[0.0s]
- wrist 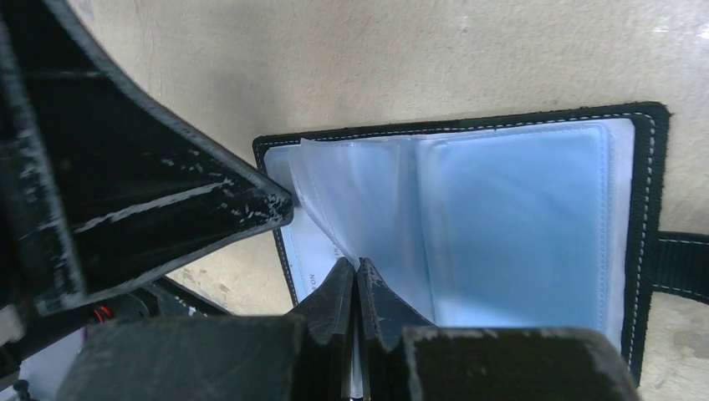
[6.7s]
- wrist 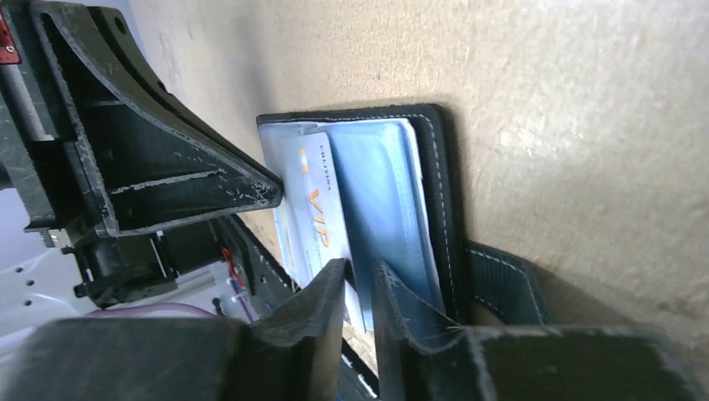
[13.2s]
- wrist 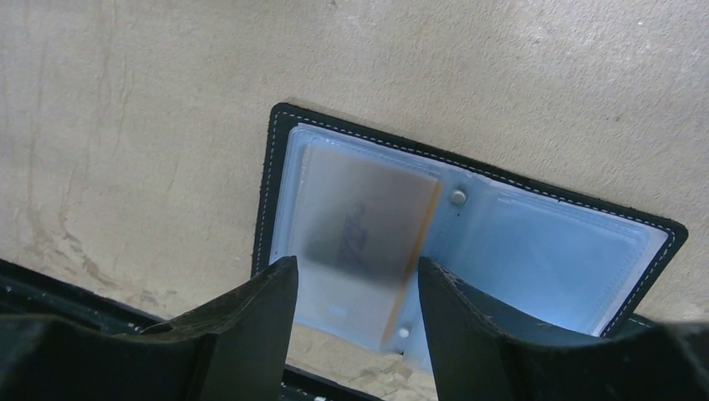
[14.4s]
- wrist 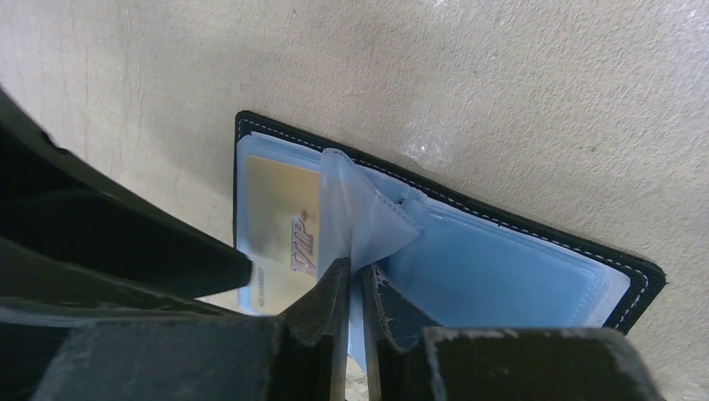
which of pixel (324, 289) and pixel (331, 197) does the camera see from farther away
pixel (331, 197)

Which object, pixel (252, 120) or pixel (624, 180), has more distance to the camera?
pixel (252, 120)

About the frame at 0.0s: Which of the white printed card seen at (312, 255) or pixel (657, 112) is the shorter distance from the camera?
pixel (657, 112)

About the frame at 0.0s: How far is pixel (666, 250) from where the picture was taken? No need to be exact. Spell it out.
four inches

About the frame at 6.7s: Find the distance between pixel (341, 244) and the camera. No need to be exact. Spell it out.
six inches

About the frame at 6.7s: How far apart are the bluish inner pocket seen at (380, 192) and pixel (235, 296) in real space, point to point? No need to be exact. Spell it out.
eighteen inches

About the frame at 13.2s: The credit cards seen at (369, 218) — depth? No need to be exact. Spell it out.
six inches

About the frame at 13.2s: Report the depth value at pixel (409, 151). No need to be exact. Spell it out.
five inches

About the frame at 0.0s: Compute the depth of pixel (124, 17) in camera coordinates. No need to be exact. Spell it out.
eight inches

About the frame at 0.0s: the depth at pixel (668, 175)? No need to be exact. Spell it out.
four inches

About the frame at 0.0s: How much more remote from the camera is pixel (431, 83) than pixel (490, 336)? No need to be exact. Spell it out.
four inches

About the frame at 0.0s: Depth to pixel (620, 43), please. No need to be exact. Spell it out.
four inches

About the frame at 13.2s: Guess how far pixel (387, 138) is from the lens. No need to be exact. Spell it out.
five inches

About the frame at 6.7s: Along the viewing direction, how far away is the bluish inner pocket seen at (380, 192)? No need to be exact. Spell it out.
five inches

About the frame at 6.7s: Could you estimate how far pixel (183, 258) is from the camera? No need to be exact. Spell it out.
sixteen inches

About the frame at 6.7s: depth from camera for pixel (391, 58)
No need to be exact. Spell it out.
four inches

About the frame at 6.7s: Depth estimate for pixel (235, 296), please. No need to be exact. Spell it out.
twenty inches

